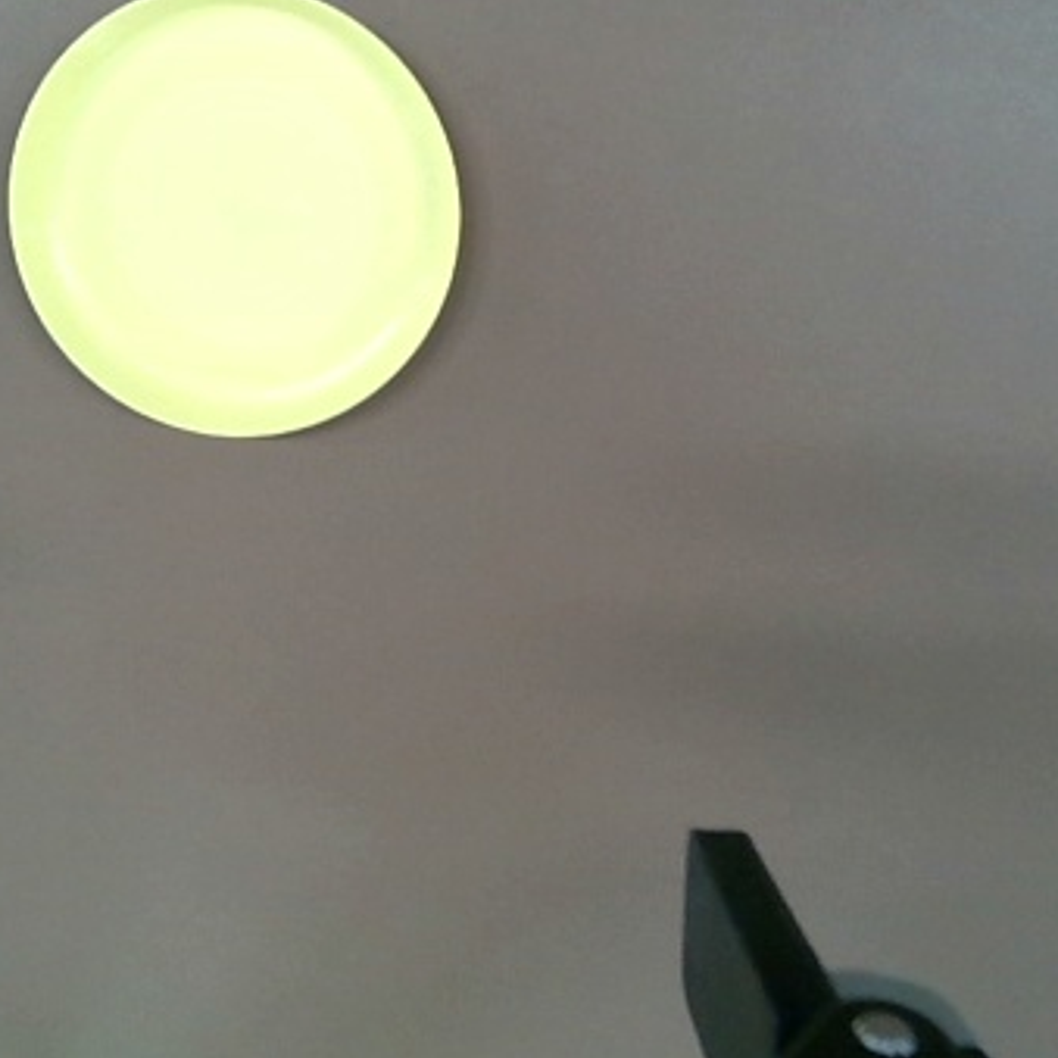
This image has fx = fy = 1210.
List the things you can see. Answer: Yellow-green plate, grey surface, black gripper finger.
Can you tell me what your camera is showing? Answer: A round, pale yellow-green plate sits at the upper left of a plain grey surface, with part of my black gripper at the lower right.
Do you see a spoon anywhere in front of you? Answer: No, there is no spoon in view.
The yellow plate near (x=232, y=207): how wide? Round it. Spell it out. Answer: nineteen centimetres
Looking at this photo, what's the depth of the yellow plate near (x=232, y=207)? Round it. Spell it out. Answer: fifty-one centimetres
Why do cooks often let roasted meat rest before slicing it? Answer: Resting helps the meat keep more of its juices when it is cut.
